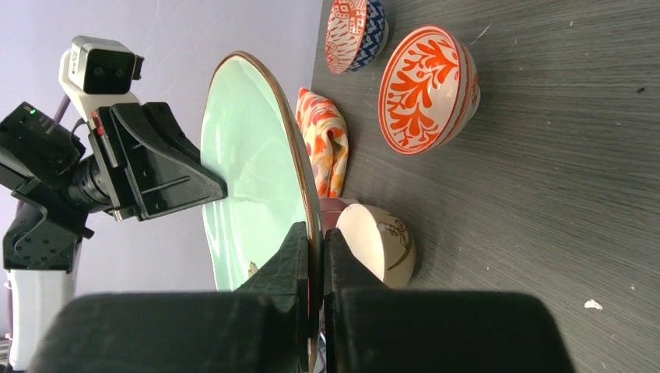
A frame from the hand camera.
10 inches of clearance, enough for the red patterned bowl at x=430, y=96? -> yep
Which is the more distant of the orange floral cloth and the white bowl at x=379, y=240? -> It's the orange floral cloth.
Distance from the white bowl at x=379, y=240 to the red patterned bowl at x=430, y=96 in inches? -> It's about 6.2 inches.
